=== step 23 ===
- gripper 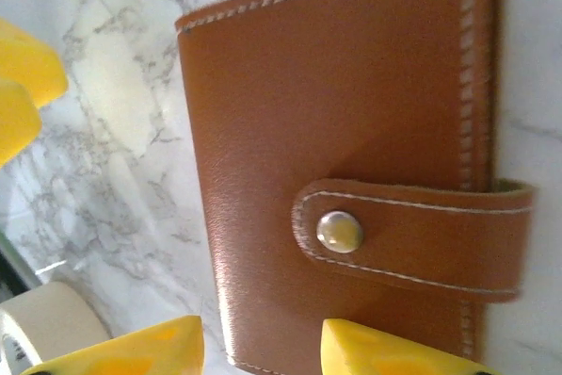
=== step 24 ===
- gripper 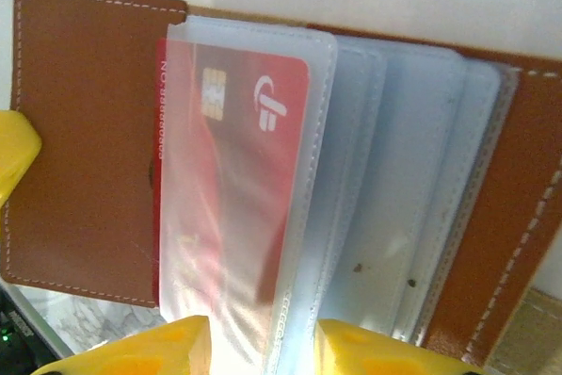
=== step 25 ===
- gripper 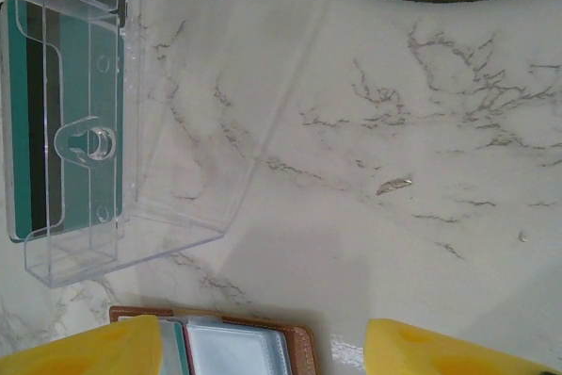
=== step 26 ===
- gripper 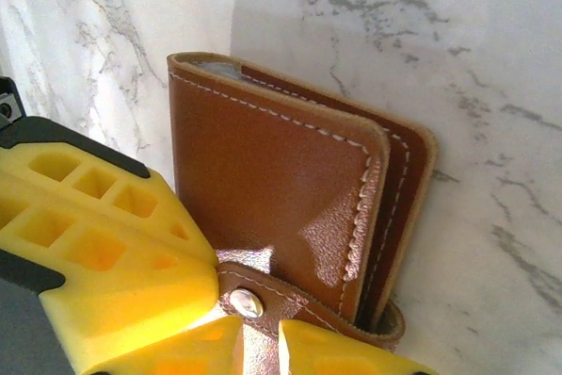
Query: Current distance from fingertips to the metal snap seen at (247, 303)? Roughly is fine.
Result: 1 cm.
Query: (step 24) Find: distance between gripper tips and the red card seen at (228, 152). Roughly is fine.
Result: 5 cm.
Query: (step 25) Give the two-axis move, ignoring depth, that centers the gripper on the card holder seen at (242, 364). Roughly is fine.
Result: Left by 1 cm and down by 9 cm.
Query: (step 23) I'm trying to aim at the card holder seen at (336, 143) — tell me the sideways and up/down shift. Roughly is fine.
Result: Right by 2 cm and up by 5 cm.
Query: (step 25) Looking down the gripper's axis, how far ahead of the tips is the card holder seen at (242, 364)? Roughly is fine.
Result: 7 cm.
